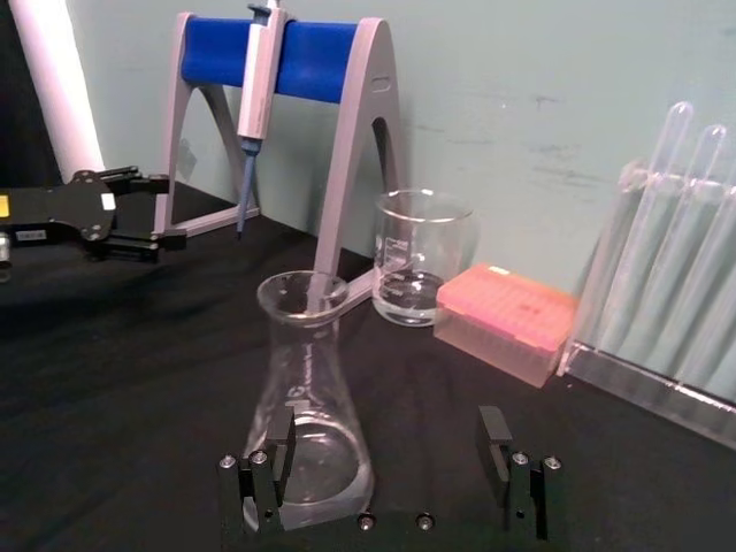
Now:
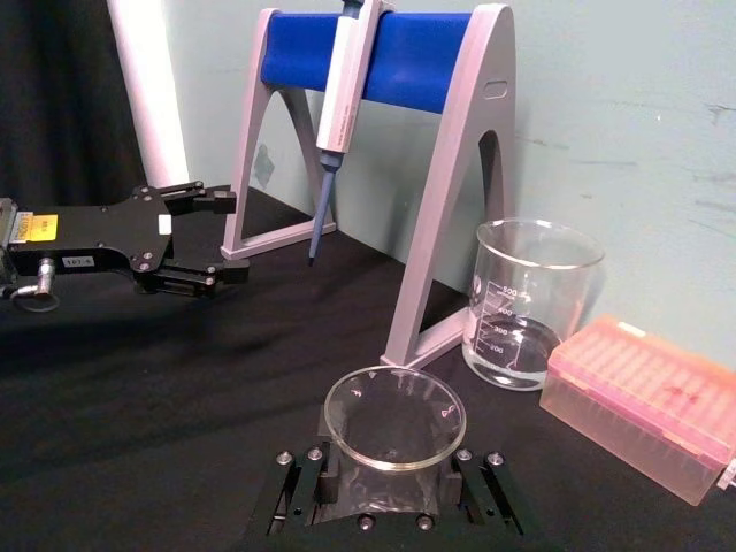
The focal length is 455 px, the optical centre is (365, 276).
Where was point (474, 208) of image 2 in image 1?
[375, 185]
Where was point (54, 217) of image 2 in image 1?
[5, 198]
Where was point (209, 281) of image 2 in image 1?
[154, 246]
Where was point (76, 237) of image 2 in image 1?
[28, 214]
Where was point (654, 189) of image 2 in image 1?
[506, 160]
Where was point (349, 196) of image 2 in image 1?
[269, 182]
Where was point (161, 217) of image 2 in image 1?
[104, 196]
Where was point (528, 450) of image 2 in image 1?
[424, 366]
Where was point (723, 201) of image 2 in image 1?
[551, 167]
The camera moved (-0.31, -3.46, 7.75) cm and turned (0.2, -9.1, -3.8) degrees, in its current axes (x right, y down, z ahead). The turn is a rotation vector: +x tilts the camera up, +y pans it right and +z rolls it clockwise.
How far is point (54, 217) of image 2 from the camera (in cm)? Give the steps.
Same point in image 1: (5, 198)
Lens distortion: small
Without the rotation = (5, 198) rotated by (-0.2, 9.1, 3.8) degrees = (115, 188)
Parallax in x = 115 - 54 = 61 px
Pixels from centre = 115 - 365 = -250 px
Depth = (focal length * move right - pixels from centre * move ahead) / parallax = (455 * (-0.31) - (-250) * 7.75) / 61 = (-141.05 - (-1937.5)) / 61 = 1796.45 / 61 = 29.4 cm
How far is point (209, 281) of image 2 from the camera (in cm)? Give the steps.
Same point in image 1: (154, 246)
Lens distortion: small
Without the rotation = (154, 246) rotated by (-0.2, 9.1, 3.8) degrees = (239, 238)
Parallax in y = 238 - 281 = -43 px
Pixels from centre = 238 - 276 = -38 px
Depth = (focal length * move down - pixels from centre * move ahead) / parallax = (455 * (-3.46) - (-38) * 7.75) / (-43) = (-1574.3 - (-294.5)) / (-43) = -1279.8 / (-43) = 29.8 cm
